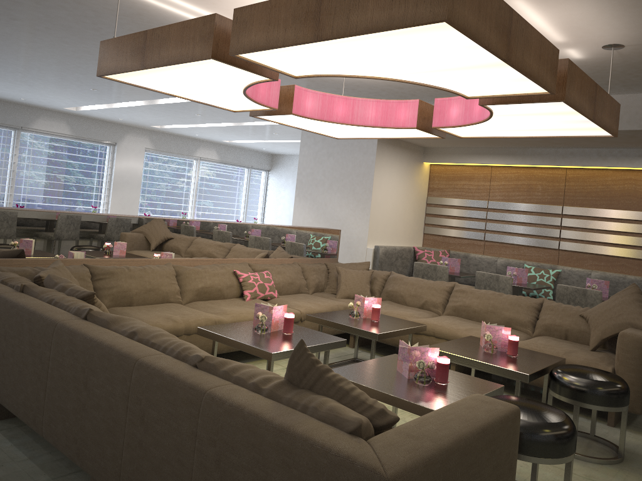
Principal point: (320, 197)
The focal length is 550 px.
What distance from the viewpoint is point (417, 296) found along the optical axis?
5.07m

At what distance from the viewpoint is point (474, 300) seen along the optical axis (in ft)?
15.5

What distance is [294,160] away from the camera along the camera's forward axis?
1373 cm

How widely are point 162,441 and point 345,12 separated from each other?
5.52 feet

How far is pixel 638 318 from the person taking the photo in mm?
3722

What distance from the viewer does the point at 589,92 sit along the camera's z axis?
319 centimetres

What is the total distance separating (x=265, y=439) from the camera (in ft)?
4.89

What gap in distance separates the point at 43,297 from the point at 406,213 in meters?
5.10

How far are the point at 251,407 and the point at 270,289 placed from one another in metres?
3.21

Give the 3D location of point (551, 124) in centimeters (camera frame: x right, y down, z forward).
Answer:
(148, -47, 357)

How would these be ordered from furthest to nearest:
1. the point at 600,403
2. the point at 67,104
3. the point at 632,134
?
the point at 67,104 → the point at 632,134 → the point at 600,403

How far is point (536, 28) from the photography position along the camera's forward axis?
11.6ft

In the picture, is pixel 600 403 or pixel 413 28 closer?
pixel 413 28

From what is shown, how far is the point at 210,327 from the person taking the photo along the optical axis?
343 centimetres

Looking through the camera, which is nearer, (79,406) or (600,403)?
(79,406)

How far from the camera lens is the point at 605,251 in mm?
6056

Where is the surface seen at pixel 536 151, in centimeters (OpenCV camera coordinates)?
(252, -53, 646)

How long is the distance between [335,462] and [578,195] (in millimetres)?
5782

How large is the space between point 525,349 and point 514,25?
231 cm

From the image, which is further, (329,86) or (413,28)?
(329,86)

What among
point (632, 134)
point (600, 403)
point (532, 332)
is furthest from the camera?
point (632, 134)

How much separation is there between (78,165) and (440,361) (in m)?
9.56

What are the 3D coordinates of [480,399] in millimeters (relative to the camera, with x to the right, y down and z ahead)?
(535, 681, 1859)
